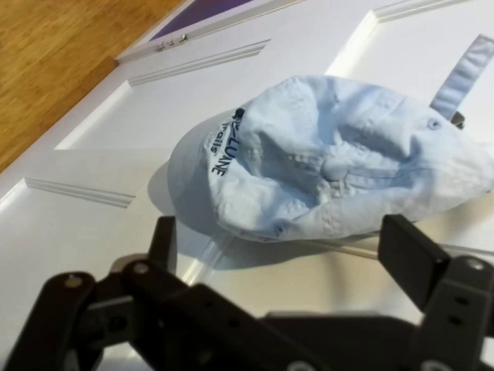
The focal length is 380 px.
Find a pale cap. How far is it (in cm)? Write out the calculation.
Location: (328, 159)
Endpoints: (206, 165), (481, 146)
Span in the image = sqrt((481 - 206)**2 + (165 - 146)**2) = 276 px
Physical span ~ 19.1 cm
Depth = focal length * physical span / span in the image = 380 * 19.1 / 276 = 26.3 cm
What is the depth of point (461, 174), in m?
0.222
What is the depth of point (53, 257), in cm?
53.4
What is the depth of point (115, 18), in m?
1.242
